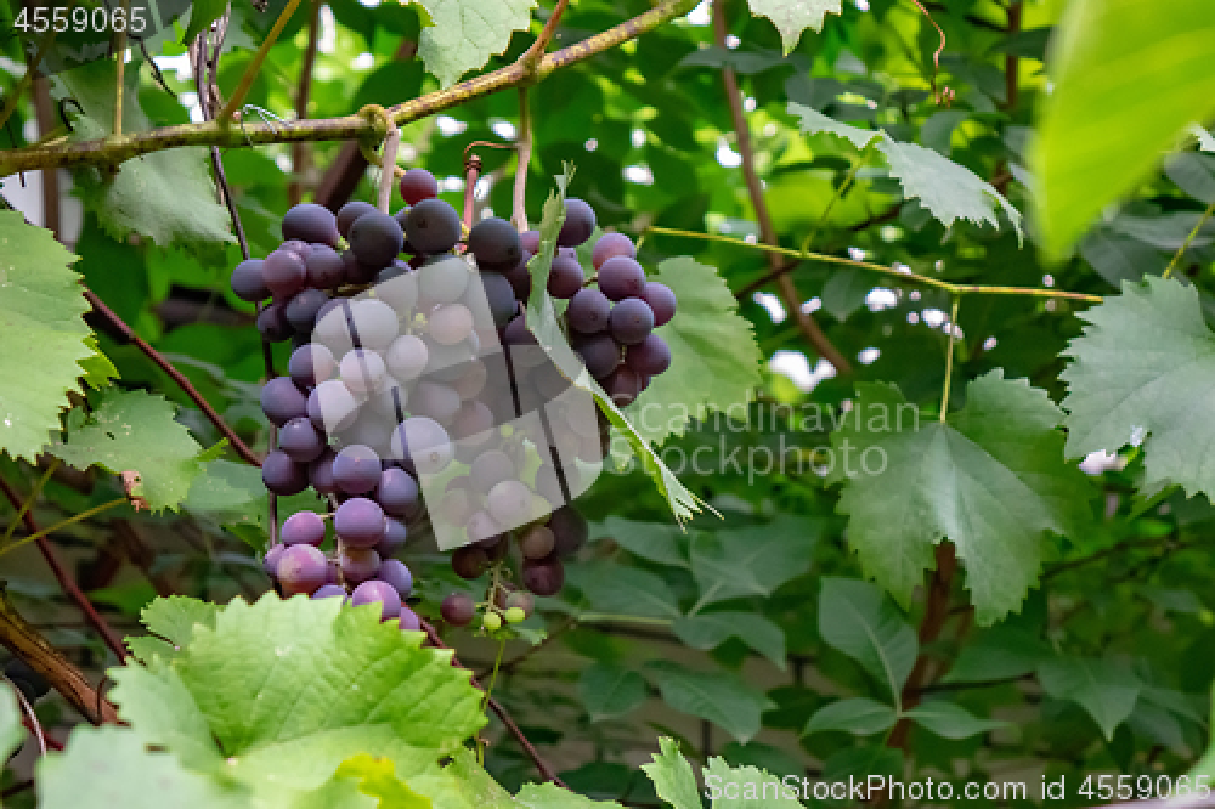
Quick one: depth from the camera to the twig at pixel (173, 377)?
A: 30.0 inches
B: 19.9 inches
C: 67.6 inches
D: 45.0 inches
B: 19.9 inches
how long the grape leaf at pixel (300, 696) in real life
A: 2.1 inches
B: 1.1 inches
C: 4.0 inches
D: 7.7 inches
C: 4.0 inches
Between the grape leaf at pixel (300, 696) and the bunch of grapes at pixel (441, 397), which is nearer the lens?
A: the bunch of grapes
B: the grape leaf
B: the grape leaf
